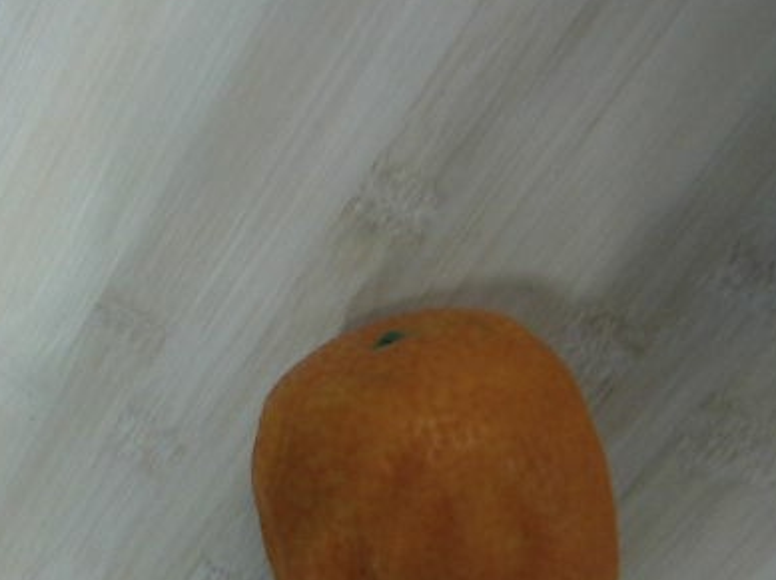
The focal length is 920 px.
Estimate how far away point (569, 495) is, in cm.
16.9
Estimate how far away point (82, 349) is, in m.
0.221
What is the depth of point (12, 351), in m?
0.224
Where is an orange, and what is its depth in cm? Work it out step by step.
Position in the image: (433, 495)
Endpoints: (270, 564), (603, 453)
Size in pixels = √((603 − 270)² + (564 − 453)²) = 351 px
Actual size ≈ 6.8 cm
Depth = focal length × actual size / size in pixels = 920 × 6.8 / 351 = 17.8 cm
